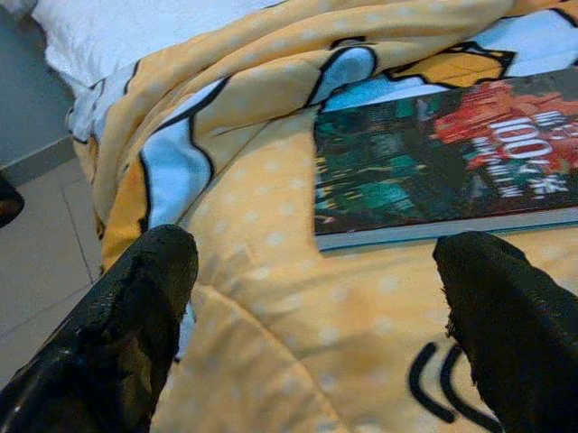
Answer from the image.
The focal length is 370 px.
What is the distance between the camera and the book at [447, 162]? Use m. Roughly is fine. 0.24m
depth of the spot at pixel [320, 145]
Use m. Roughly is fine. 0.29m
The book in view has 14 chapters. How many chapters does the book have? The book has 14 chapters.
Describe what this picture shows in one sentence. A robot gripper's two dark fingers are open above a yellow patterned blanket on which a dark-covered book is lying.
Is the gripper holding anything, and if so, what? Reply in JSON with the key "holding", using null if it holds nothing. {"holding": null}
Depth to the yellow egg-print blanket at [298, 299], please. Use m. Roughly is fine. 0.22m
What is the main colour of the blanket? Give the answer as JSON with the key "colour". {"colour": "yellow"}
